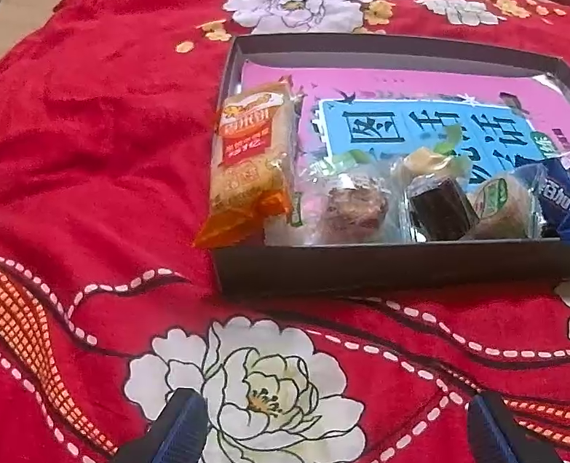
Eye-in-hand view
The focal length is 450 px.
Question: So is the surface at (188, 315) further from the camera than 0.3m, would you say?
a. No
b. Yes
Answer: a.

